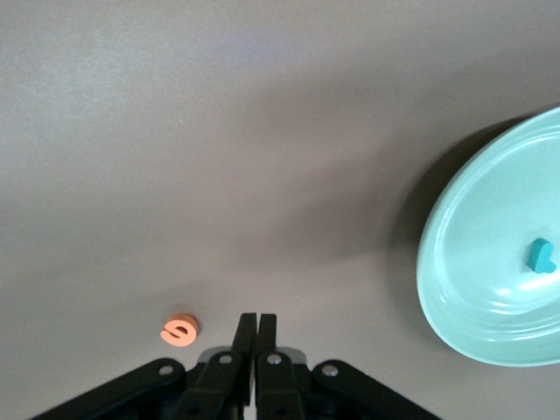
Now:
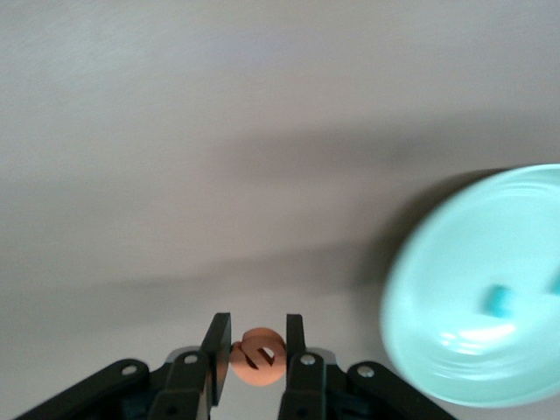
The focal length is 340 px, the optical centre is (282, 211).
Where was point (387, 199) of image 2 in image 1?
[399, 174]
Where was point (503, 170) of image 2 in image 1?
[524, 117]
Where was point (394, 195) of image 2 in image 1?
[406, 169]
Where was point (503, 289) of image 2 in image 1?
[545, 242]
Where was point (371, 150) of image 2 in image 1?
[373, 128]
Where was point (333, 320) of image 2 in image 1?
[368, 302]
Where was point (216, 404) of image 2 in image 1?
on the gripper
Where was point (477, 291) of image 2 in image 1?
[515, 249]
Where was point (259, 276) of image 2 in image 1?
[285, 273]
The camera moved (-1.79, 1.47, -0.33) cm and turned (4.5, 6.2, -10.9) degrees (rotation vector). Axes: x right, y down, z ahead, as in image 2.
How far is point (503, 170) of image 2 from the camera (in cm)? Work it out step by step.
In image 1: (524, 117)
Lens distortion: small
With the camera's turn undone = (524, 117) rotated by (-4.5, -6.2, 10.9) degrees = (479, 190)
Disparity in x = 479 − 503 = -24 px
Pixels from centre = 479 − 282 = 197 px
Depth = (focal length × move right − pixels from centre × move ahead) ÷ disparity = (340 × (-1.79) − 197 × (-0.33)) ÷ (-24) = (-608.6 − (-65.01)) ÷ (-24) = -543.59 ÷ (-24) = 22.6 cm
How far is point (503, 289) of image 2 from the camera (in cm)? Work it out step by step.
In image 1: (545, 242)
Lens distortion: small
With the camera's turn undone = (545, 242) rotated by (-4.5, -6.2, 10.9) degrees = (482, 309)
Disparity in x = 482 − 503 = -21 px
Pixels from centre = 482 − 282 = 200 px
Depth = (focal length × move right − pixels from centre × move ahead) ÷ disparity = (340 × (-1.79) − 200 × (-0.33)) ÷ (-21) = (-608.6 − (-66)) ÷ (-21) = -542.6 ÷ (-21) = 25.8 cm
